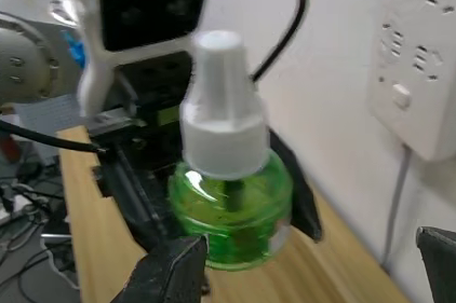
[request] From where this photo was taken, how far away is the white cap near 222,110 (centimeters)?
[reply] 11.3 centimeters
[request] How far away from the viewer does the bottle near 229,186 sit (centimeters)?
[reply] 13.0 centimeters
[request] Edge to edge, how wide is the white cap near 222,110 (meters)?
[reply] 0.023 meters
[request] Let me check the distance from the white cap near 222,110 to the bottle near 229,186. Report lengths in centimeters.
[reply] 2.6 centimeters
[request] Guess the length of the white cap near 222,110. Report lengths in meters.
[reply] 0.042 meters
